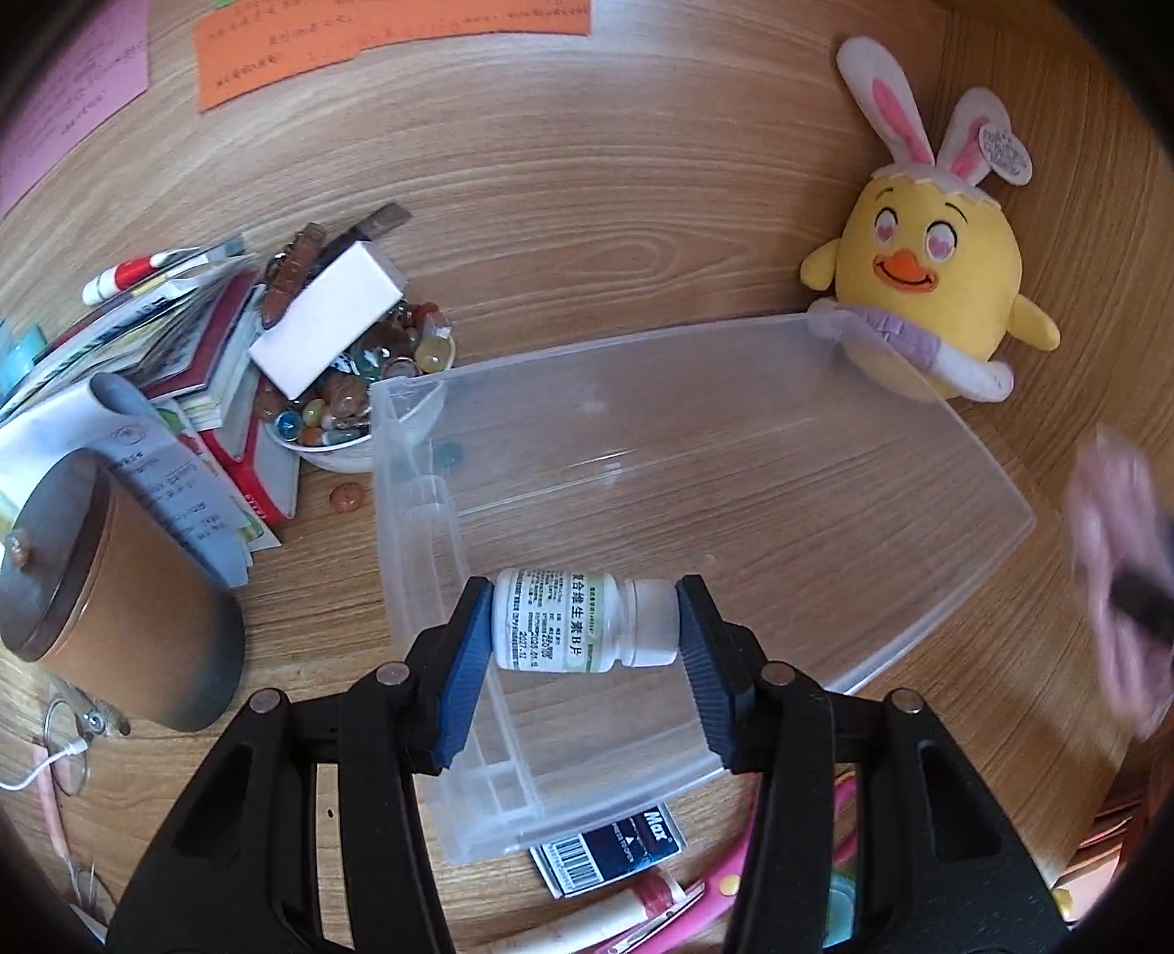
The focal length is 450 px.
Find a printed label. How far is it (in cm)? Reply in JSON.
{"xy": [556, 610], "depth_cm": 10.8}
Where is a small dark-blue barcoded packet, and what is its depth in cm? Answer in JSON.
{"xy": [593, 859], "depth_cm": 11.6}
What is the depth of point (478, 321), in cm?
26.8
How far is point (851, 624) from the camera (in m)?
0.180
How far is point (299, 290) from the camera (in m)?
0.148
